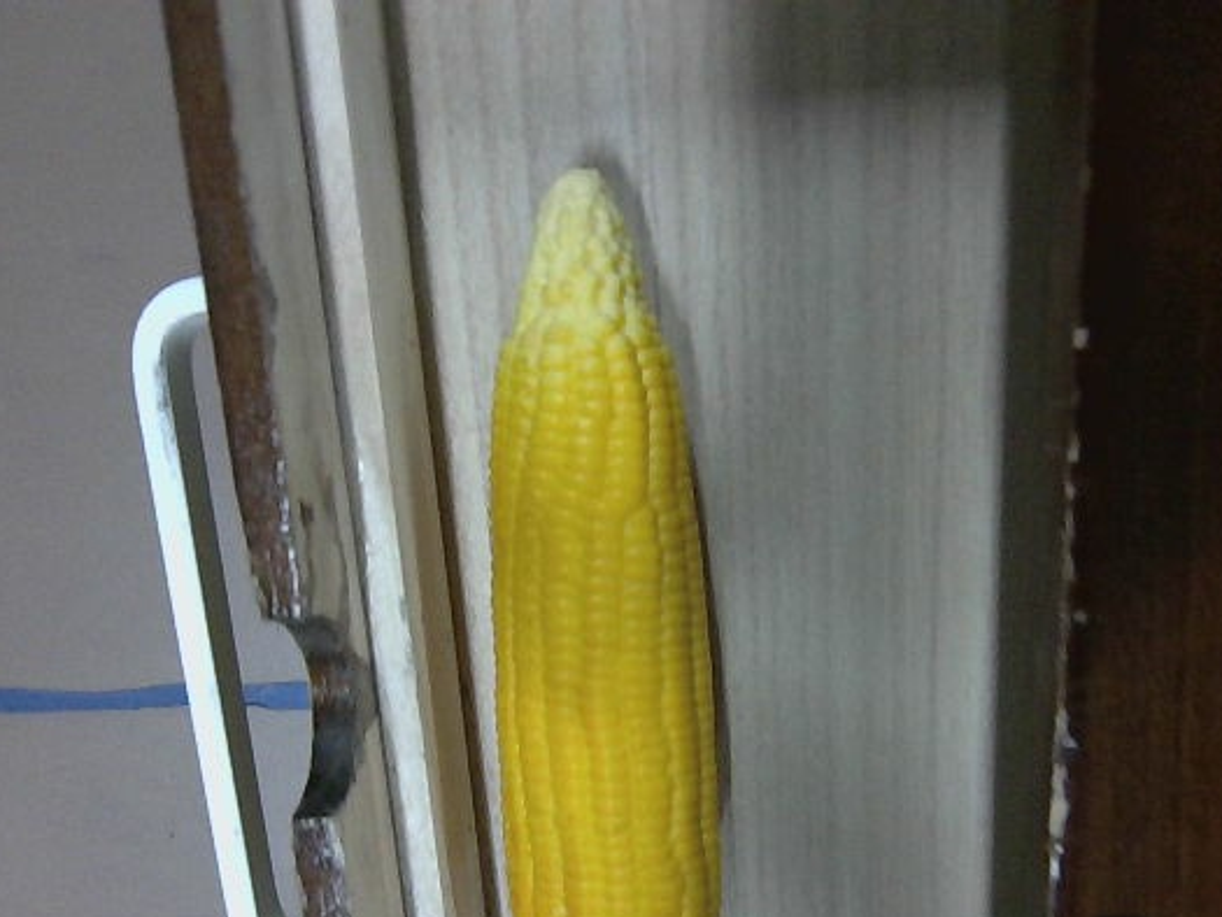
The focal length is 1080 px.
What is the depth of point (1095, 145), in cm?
17.9
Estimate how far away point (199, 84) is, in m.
0.18
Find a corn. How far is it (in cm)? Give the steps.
Location: (601, 594)
Endpoints: (493, 605), (707, 596)
Apparent size = sqrt((707 - 493)^2 + (605 - 596)^2) = 214 px
Real size: about 4.4 cm
Distance from the camera = focal length * real size / apparent size = 1080 * 4.4 / 214 = 22.2 cm
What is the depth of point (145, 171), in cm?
36.4
